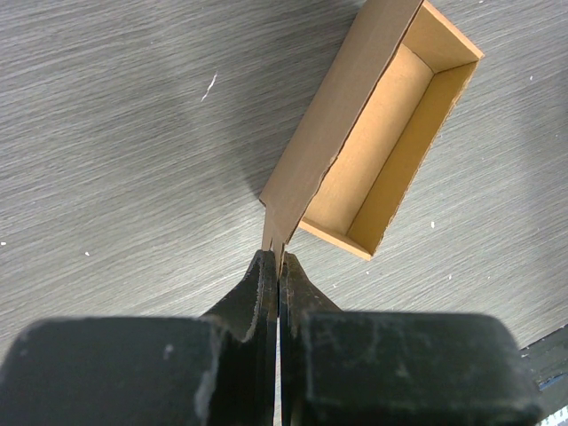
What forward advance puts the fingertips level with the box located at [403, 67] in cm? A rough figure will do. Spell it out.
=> Twenty-one centimetres.
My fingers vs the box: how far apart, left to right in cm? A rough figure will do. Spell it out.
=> Eleven centimetres right.
